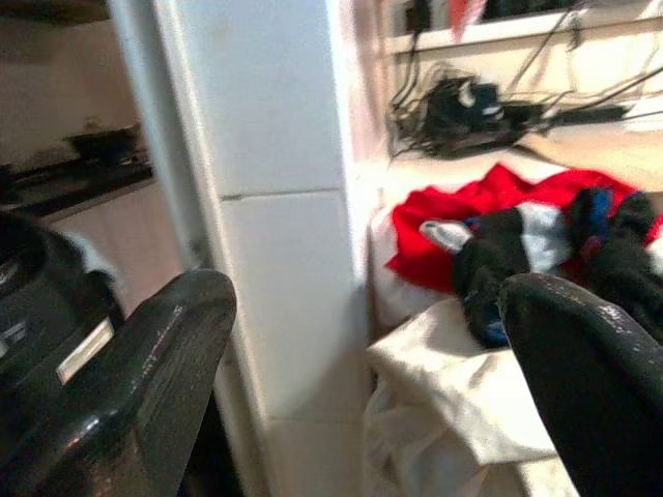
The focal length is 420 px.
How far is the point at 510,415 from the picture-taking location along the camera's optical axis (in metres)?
0.219

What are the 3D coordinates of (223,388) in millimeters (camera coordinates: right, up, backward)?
(-128, -157, -473)

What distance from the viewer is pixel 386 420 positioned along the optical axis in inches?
12.07

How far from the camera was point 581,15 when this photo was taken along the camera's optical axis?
0.841 meters

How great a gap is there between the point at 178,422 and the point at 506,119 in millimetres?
828

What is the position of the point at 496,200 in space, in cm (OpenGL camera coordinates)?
(15.7, 4.8, -41.1)

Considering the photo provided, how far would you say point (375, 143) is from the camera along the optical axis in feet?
1.776

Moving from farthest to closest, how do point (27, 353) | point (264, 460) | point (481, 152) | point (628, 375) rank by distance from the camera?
point (481, 152)
point (264, 460)
point (27, 353)
point (628, 375)

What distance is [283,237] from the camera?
40.2cm

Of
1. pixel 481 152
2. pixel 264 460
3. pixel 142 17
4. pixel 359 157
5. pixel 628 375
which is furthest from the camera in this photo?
pixel 481 152

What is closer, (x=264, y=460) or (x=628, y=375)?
(x=628, y=375)

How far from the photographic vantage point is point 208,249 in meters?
0.409

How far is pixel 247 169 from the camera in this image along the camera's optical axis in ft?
1.248

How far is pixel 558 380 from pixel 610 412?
0.013m

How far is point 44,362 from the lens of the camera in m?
0.291

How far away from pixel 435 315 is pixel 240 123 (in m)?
0.230

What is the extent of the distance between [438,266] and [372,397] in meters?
0.119

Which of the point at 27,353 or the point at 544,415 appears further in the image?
the point at 27,353

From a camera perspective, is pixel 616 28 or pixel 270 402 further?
pixel 616 28

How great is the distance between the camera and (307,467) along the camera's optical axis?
517mm

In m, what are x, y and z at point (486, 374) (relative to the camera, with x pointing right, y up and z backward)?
(0.086, -0.072, -0.241)

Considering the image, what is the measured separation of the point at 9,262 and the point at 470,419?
0.356 meters
